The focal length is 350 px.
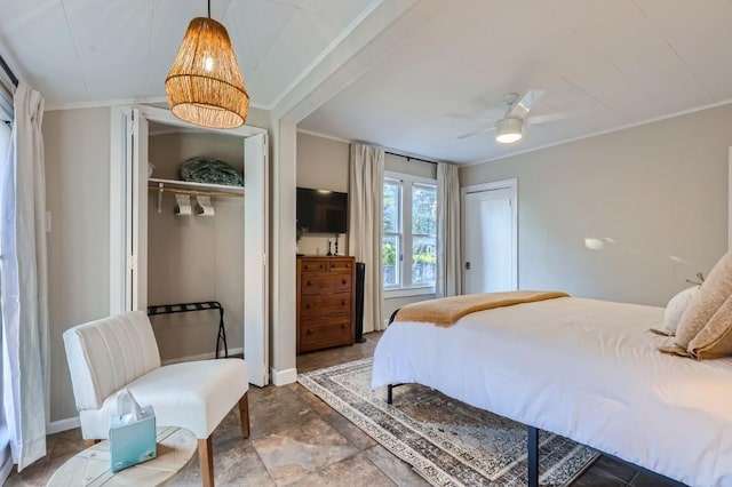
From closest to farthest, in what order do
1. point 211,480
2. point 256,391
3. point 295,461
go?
point 211,480 → point 295,461 → point 256,391

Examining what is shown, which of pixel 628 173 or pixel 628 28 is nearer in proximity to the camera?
pixel 628 28

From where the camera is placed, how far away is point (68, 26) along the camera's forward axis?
1622mm

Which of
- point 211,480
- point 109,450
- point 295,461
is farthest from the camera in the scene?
point 295,461

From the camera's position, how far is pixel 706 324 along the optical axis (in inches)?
55.9

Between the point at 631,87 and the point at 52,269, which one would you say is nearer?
the point at 52,269

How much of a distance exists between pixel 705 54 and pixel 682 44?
12.2 inches

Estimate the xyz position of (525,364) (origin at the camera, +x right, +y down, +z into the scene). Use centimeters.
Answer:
(80, 61, 175)

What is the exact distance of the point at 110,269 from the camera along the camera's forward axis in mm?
2439

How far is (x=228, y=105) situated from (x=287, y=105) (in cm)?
151

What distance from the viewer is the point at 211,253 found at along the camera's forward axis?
11.8 feet

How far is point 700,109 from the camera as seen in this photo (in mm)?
3330

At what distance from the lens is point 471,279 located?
5.57 meters

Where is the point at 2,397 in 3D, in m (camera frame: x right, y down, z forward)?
(-2.06, 0.87, 1.97)

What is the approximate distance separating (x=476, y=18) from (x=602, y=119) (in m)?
2.43

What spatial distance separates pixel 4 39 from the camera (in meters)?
1.59

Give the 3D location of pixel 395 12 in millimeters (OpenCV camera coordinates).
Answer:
(139, -1107, 1659)

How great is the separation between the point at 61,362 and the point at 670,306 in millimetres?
3742

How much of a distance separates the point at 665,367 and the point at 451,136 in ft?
11.1

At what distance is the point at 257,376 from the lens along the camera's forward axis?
3.02 metres

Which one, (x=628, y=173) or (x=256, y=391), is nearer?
(x=256, y=391)

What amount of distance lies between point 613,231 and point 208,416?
433cm

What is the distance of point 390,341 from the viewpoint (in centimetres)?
255
